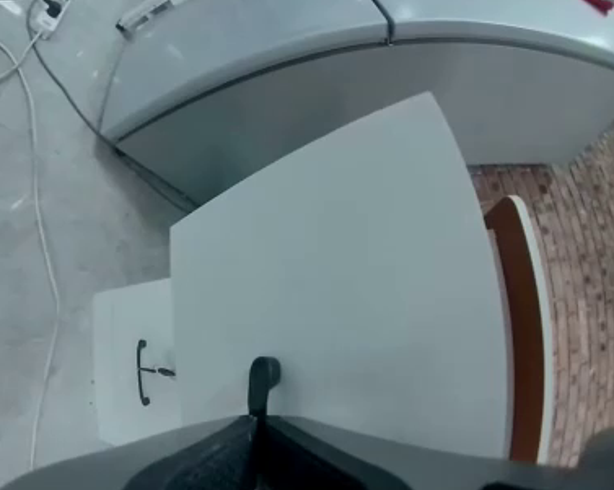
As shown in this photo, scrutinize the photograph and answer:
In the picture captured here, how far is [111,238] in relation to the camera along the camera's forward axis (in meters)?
0.47

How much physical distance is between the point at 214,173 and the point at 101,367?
2.017 feet

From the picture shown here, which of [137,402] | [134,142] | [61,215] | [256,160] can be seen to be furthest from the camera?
[256,160]

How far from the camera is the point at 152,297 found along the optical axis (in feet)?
1.17

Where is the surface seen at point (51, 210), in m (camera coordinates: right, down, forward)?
(-0.490, -0.096, 0.330)

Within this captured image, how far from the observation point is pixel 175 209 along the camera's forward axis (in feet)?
2.48

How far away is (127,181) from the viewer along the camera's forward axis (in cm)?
56.4

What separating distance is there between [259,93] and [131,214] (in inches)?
17.34

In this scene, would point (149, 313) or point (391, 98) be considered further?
point (391, 98)

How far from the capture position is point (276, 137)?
63.1 centimetres

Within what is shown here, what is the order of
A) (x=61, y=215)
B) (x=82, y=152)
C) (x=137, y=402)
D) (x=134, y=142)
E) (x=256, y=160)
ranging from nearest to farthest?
(x=137, y=402)
(x=61, y=215)
(x=82, y=152)
(x=134, y=142)
(x=256, y=160)

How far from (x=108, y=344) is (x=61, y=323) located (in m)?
0.10

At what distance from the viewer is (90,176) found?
442 millimetres

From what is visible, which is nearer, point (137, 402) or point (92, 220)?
point (137, 402)

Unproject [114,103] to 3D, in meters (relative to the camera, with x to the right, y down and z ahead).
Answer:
(-0.436, -0.371, 0.457)

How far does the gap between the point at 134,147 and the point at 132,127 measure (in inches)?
2.98

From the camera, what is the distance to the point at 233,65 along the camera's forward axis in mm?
418

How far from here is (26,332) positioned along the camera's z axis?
226 mm

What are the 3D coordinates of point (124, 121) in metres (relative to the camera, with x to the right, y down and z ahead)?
(-0.384, -0.298, 0.439)

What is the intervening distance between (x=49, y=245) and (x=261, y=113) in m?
0.53

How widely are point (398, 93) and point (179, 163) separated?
0.58 m

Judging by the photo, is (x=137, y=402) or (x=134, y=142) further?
(x=134, y=142)

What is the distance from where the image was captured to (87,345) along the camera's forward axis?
338 millimetres
